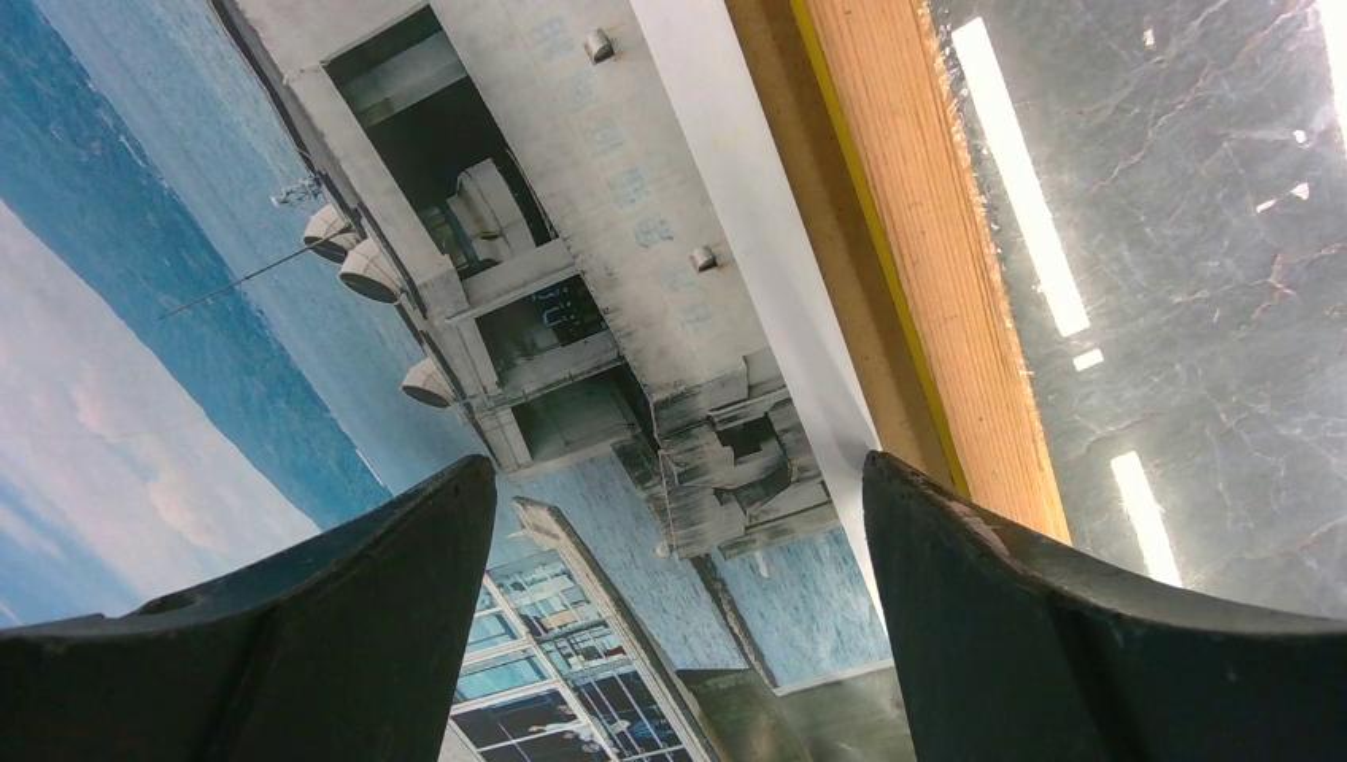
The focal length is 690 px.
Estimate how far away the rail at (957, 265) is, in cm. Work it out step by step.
Real size ≈ 1.9 cm
Endpoints: (900, 282), (995, 254)
Apparent size = √((995 − 900)² + (282 − 254)²) = 99 px
Depth = focal length × real size ÷ apparent size = 690 × 1.9 ÷ 99 = 13.2 cm
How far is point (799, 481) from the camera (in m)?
0.155
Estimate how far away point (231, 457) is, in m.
0.159
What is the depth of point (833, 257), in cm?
13.4
